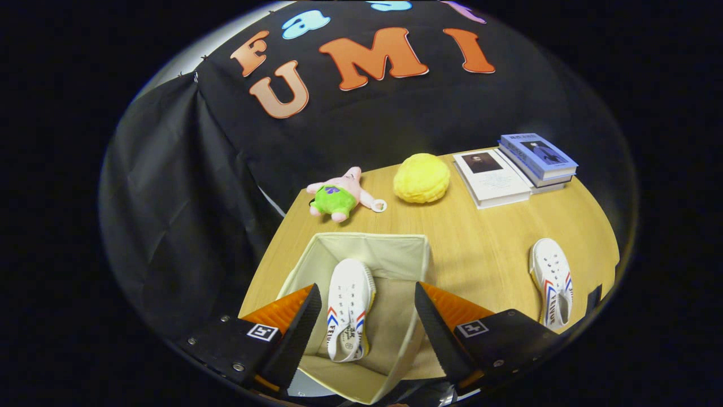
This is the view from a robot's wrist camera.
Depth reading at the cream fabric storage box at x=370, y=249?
About 268 mm
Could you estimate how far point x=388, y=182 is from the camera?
About 649 mm
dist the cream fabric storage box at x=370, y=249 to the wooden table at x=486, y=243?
About 253 mm
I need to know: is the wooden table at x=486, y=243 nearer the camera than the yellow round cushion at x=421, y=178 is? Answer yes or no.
Yes
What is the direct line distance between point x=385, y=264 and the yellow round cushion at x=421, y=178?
About 255 mm
